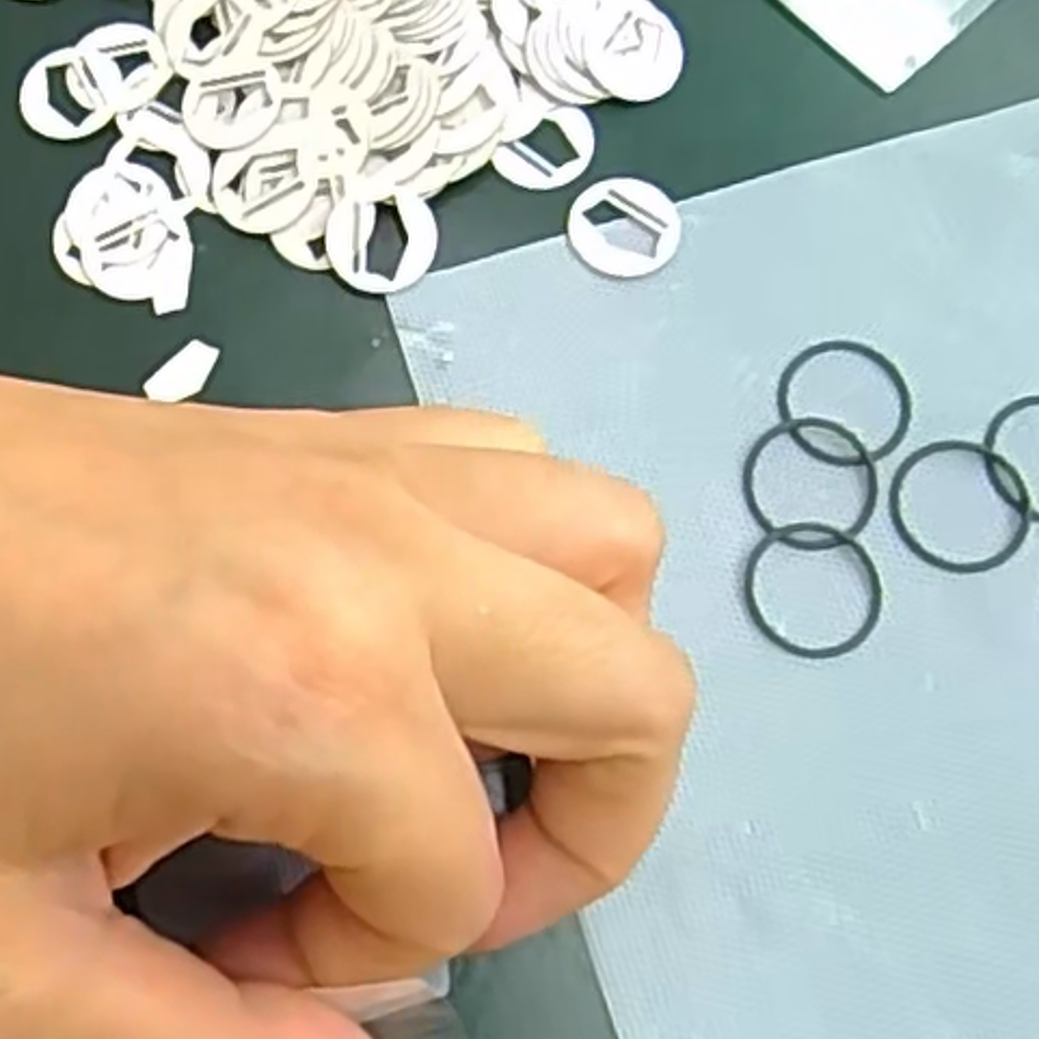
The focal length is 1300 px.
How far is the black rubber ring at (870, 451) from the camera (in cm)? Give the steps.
Edge pixels: (775, 402), (912, 402)
Real size ≈ 2.2 cm
Size in pixels = 912 - 775 = 137 px
Distance = focal length * real size / size in pixels = 1300 * 2.2 / 137 = 20.9 cm
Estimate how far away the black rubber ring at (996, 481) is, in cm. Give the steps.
Edge pixels: (888, 508), (1032, 508)
Real size ≈ 2.2 cm
Size in pixels = 1032 - 888 = 144 px
Distance = focal length * real size / size in pixels = 1300 * 2.2 / 144 = 19.9 cm
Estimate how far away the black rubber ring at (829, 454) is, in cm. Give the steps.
Edge pixels: (740, 484), (879, 484)
Real size ≈ 2.2 cm
Size in pixels = 879 - 740 = 139 px
Distance = focal length * real size / size in pixels = 1300 * 2.2 / 139 = 20.6 cm
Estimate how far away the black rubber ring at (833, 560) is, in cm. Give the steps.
Edge pixels: (739, 589), (883, 589)
Real size ≈ 2.2 cm
Size in pixels = 883 - 739 = 144 px
Distance = focal length * real size / size in pixels = 1300 * 2.2 / 144 = 19.9 cm
